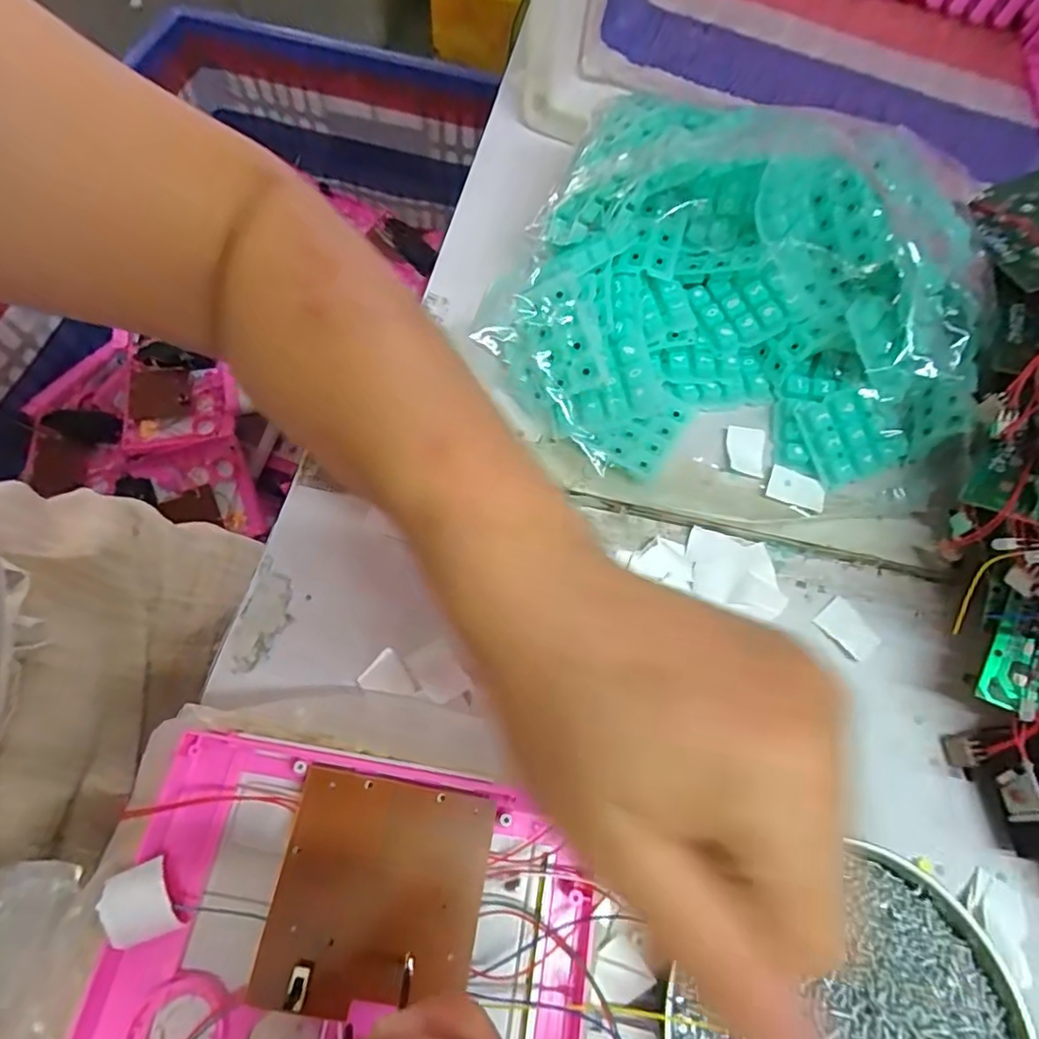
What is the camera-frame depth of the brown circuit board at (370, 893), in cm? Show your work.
Edges: (386, 778), (341, 1020)
Real span parallel to the image plane: about 8.8 cm
Span in the image = sqrt((386 - 341)^2 + (1020 - 778)^2) = 246 px
Focal length: about 600 px
Depth = focal length * real span / span in the image = 600 * 8.8 / 246 = 21.5 cm
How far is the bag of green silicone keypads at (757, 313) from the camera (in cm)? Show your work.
Edges: (482, 303), (985, 299)
Real span parallel to the image plane: about 27.0 cm
Span in the image = sqrt((985 - 482)^2 + (303 - 299)^2) = 503 px
Depth = focal length * real span / span in the image = 600 * 27.0 / 503 = 32.2 cm
